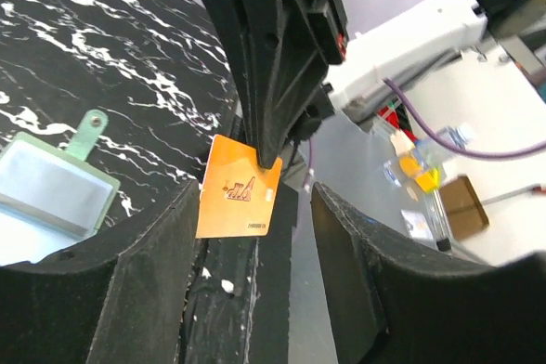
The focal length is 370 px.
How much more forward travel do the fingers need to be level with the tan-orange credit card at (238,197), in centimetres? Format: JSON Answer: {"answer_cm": 3.2}
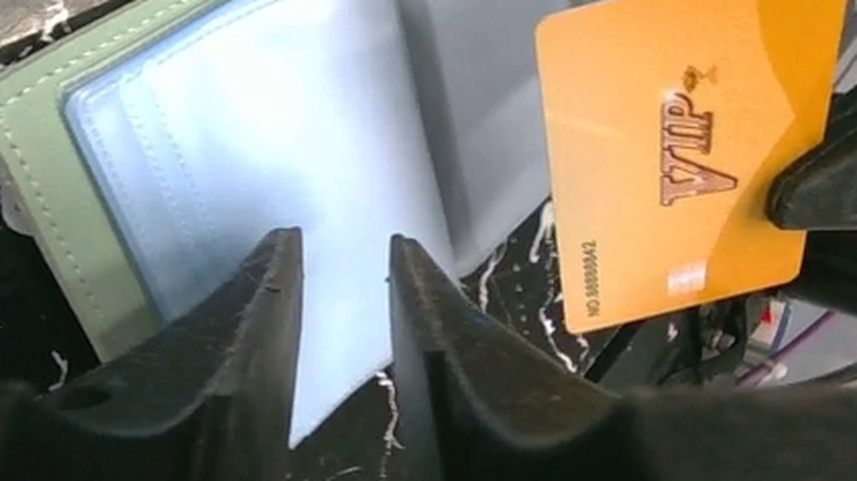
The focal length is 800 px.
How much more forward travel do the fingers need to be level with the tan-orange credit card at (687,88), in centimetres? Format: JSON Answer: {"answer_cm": 2.0}
